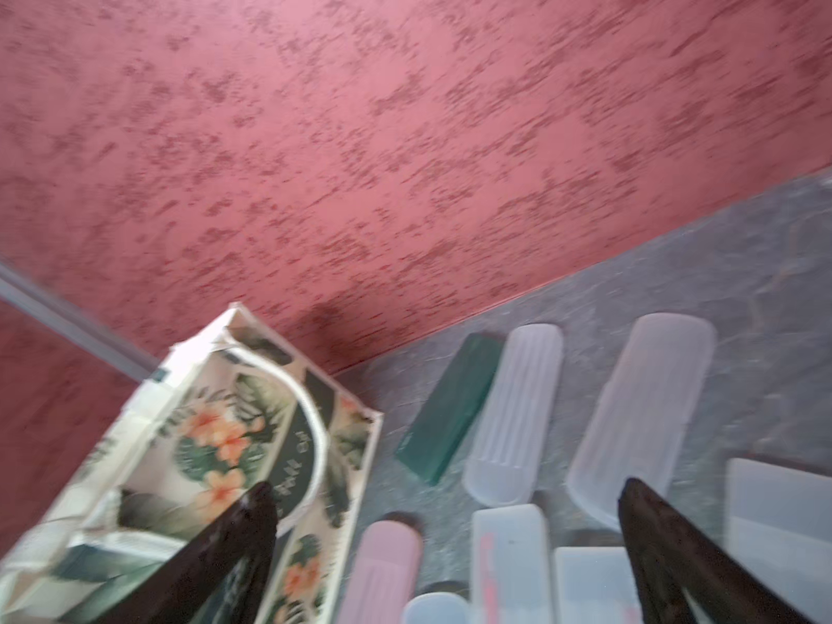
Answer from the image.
Project the fingertip-to-dark green pencil case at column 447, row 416 vector onto the approach axis: how long is it (m)? 0.285 m.
How much do the fingers need to go left or right to get in line with the dark green pencil case (m)? Right: 0.005 m.
